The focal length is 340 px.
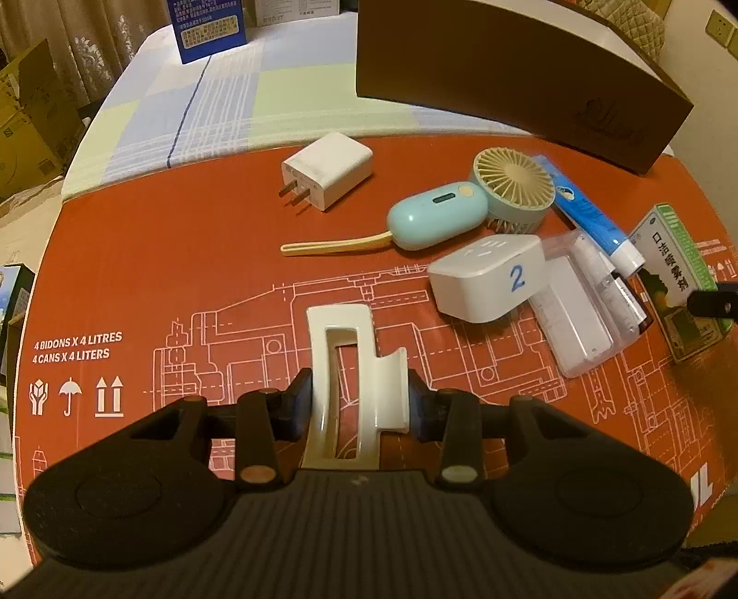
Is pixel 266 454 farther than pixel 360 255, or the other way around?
pixel 360 255

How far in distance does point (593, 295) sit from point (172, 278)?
0.930 ft

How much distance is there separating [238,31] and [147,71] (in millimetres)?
137

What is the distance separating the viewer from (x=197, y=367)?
0.174 m

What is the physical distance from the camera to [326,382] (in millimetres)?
145

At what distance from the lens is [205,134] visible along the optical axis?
262 mm

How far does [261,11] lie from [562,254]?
1.636 ft

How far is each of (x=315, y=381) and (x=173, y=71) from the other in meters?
0.428

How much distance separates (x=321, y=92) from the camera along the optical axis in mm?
294

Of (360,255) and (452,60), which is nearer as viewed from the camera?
(360,255)

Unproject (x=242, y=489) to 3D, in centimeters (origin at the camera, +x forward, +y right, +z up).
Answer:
(5.6, -2.3, -3.8)

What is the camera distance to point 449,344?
0.617ft

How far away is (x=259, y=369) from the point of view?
0.177 m

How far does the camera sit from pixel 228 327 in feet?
0.612

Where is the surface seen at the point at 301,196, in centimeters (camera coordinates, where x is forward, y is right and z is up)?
(21.8, -3.8, 6.3)

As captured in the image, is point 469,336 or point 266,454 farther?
point 469,336

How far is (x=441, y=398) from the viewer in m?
0.107

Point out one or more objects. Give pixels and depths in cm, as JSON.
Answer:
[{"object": "white adapter block", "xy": [484, 279], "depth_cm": 15.4}, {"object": "red cardboard sheet", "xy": [162, 275], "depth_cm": 20.0}]
